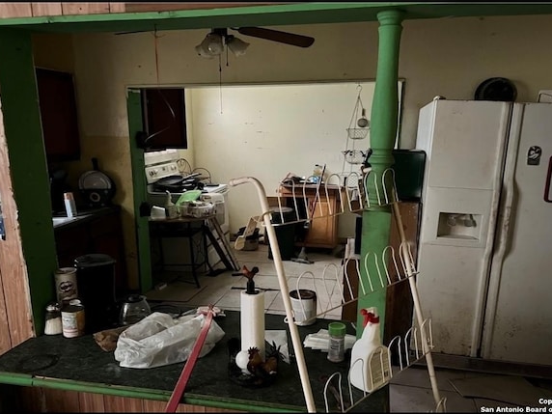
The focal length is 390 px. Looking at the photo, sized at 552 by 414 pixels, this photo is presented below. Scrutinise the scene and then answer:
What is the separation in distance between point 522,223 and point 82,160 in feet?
12.2

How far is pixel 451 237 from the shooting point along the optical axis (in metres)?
2.56

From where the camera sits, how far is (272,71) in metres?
3.19

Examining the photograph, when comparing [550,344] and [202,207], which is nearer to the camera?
[550,344]

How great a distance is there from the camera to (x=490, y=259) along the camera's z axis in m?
2.52

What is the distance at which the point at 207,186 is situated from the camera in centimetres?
516

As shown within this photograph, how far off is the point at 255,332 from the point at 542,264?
208 cm

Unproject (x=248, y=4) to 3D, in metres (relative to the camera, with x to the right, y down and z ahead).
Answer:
(-0.09, -0.68, 1.31)

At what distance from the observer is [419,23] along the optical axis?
284 centimetres

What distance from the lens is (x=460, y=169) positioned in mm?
2466

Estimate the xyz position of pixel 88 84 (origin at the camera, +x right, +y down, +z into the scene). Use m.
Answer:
(-1.72, -1.13, 3.65)

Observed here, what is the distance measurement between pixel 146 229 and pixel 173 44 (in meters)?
1.74

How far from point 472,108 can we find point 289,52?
146 cm

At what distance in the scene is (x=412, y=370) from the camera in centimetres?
280

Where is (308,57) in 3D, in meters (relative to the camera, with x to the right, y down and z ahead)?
(0.26, -1.19, 3.11)

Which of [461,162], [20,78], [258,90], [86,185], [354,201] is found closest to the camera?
[20,78]

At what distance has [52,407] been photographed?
1.64 metres

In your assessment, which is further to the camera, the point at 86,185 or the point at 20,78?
the point at 86,185

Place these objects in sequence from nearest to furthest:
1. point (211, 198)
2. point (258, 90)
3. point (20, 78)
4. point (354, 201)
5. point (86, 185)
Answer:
point (20, 78), point (354, 201), point (86, 185), point (211, 198), point (258, 90)

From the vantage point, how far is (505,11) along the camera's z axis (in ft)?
4.39

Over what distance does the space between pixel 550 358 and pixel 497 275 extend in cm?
68

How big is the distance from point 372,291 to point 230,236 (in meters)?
4.70

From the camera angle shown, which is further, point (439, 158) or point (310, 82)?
point (310, 82)
